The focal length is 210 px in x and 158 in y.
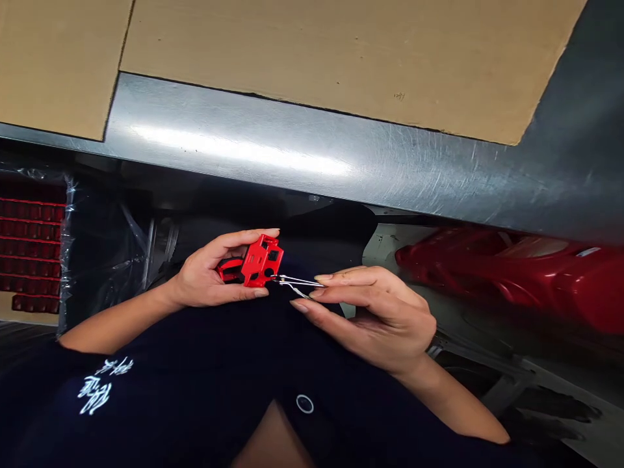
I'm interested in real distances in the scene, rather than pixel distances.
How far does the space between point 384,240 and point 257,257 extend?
1.168m

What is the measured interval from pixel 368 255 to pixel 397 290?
1.090 metres

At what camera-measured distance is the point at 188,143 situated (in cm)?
20.6

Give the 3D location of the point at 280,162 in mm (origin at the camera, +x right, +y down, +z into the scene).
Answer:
(-36, -114, 245)

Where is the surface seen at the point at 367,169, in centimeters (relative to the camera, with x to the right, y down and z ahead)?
(6.3, -10.3, 27.9)

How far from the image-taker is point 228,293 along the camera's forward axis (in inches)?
7.28

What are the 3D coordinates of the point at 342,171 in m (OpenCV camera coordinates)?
(0.034, -0.100, 0.270)

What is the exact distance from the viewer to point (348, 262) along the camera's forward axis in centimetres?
52.1

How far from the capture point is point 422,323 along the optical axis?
0.580 ft

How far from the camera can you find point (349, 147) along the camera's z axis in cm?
26.7

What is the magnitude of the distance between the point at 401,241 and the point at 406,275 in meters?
0.235

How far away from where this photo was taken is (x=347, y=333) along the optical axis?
17.7 centimetres

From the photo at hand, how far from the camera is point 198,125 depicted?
0.206 m

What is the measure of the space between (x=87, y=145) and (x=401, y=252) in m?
1.339

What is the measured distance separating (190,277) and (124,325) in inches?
4.59

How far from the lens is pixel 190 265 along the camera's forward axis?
6.99 inches

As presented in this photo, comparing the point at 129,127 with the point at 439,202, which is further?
the point at 439,202

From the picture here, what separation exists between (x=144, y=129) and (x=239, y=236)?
0.677 ft

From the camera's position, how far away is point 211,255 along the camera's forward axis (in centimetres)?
17.7
